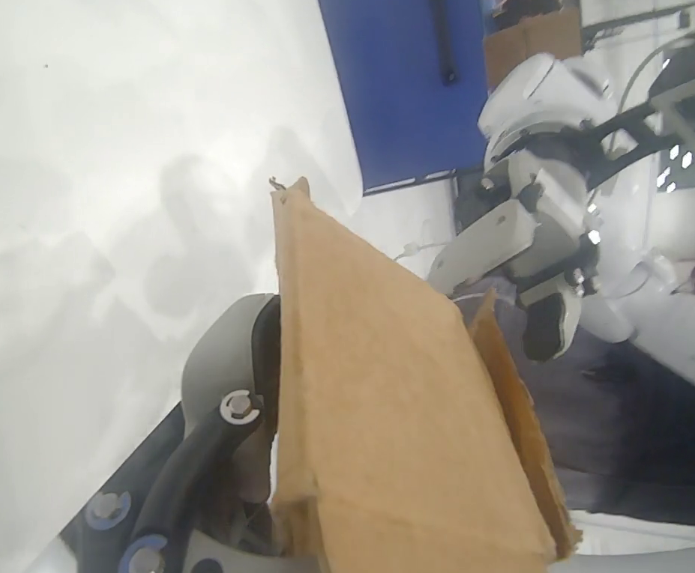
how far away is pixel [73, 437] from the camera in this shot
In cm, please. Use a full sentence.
In this image, the depth of pixel [73, 437] is roughly 18 centimetres.
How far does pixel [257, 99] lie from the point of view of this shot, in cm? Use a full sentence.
Pixel [257, 99] has a depth from the camera of 38 centimetres.
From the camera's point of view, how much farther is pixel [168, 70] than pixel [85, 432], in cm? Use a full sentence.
The difference in camera distance, pixel [168, 70] minus pixel [85, 432], is 9 centimetres.
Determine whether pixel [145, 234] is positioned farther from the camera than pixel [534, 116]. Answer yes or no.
No.
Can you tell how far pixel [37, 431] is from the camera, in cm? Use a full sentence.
Relative to the camera, pixel [37, 431] sits at a depth of 16 centimetres.
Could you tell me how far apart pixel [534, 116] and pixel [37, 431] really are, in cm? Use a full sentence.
Between pixel [534, 116] and pixel [37, 431], the distance is 39 centimetres.
